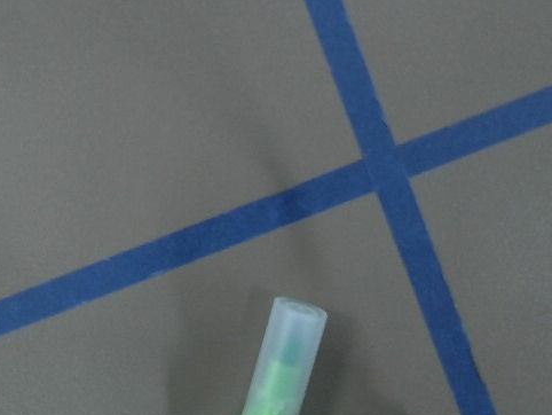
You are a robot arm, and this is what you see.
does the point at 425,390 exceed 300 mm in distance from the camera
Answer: No
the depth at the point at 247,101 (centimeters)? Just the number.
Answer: 15.4
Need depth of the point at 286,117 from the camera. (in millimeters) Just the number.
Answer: 155
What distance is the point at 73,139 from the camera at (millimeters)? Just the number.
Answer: 154
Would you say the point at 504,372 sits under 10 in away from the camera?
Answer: Yes
